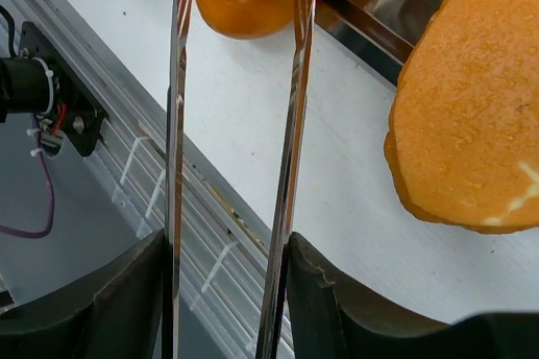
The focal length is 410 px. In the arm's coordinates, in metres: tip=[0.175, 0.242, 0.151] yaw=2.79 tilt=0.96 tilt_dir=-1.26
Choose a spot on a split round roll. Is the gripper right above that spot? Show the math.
Split round roll: pixel (481, 143)
Going straight down, the gripper lands at: (382, 191)
Gap right in the picture ≈ 0.067 m
Gap up in the picture ≈ 0.035 m
Picture right, in the arm's axes = (cos(yaw), sin(yaw)) = (cos(2.79), sin(2.79)) = (-0.939, 0.344)
Picture up, in the arm's axes = (-sin(yaw), cos(yaw)) = (-0.344, -0.939)
Move = gap right * picture right + gap up * picture up = 0.067 * (-0.939, 0.344) + 0.035 * (-0.344, -0.939) = (-0.075, -0.010) m
New position = tip + move = (0.175, 0.242) + (-0.075, -0.010) = (0.100, 0.232) m
Length of the move = sqrt((-0.075)^2 + (-0.010)^2) = 0.076 m
Lined up (within 0.02 m)? 0.076 >= 0.02, so no
